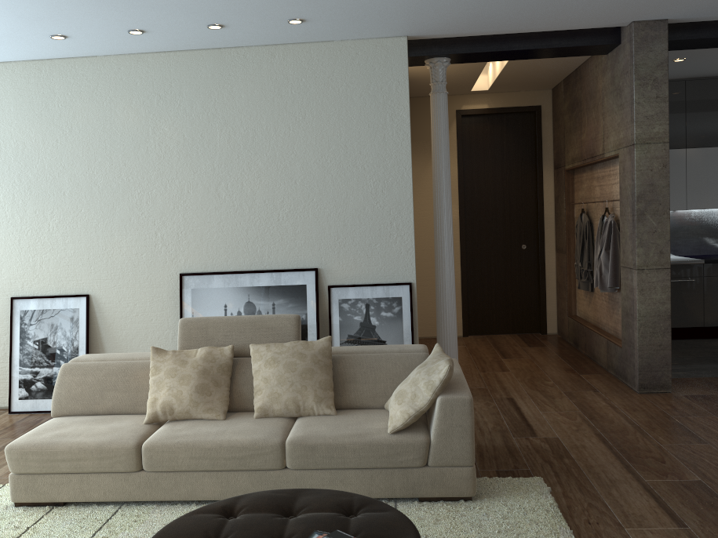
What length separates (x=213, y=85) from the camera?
5.78 metres

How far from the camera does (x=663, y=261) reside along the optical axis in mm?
5669

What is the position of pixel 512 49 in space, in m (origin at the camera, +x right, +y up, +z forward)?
(1.29, 1.85, 5.90)

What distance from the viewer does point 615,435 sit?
472 centimetres

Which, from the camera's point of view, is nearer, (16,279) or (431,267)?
(16,279)

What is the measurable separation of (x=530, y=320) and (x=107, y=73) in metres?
5.67

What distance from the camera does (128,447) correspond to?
12.3ft

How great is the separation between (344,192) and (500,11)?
1826 mm

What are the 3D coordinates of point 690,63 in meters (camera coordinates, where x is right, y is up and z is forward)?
(3.46, 2.14, 7.34)

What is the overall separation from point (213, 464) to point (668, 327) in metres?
3.90

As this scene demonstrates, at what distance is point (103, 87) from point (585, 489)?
4801 mm

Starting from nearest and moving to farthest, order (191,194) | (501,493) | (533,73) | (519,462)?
(501,493) < (519,462) < (191,194) < (533,73)

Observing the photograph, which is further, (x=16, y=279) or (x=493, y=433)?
(x=16, y=279)

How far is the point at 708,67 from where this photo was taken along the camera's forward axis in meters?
7.55

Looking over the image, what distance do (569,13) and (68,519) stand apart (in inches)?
188

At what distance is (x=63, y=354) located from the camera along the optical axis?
233 inches

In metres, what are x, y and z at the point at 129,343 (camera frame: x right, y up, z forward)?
(-1.98, -0.65, 5.98)

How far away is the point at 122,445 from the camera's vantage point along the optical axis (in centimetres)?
375

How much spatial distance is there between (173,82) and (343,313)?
240cm

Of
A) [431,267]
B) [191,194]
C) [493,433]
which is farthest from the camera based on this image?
[431,267]

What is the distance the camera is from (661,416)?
512 centimetres

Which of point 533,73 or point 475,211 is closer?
point 533,73

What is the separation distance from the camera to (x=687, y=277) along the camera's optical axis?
25.9 ft
